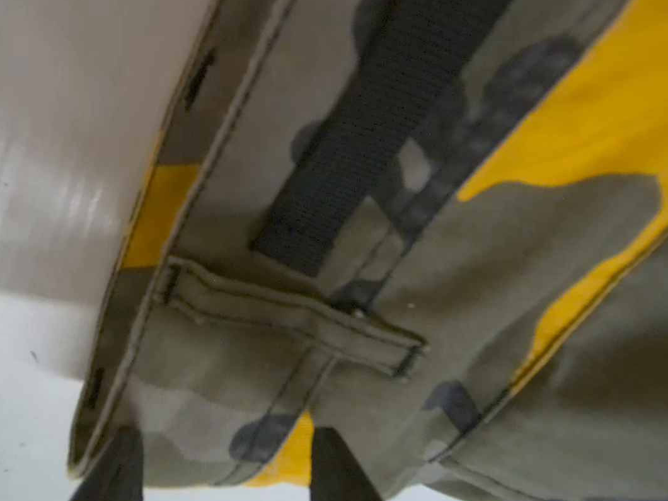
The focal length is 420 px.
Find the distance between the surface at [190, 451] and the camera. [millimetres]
120 millimetres, roughly.

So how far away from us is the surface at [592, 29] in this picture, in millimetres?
About 82 millimetres.

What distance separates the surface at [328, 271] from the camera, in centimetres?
I'd estimate 11.1 centimetres.

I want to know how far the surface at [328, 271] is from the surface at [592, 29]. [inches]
My estimate is 2.6 inches.

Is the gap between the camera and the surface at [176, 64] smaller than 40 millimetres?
no

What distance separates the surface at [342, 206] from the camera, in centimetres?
Estimated at 10.1 centimetres.

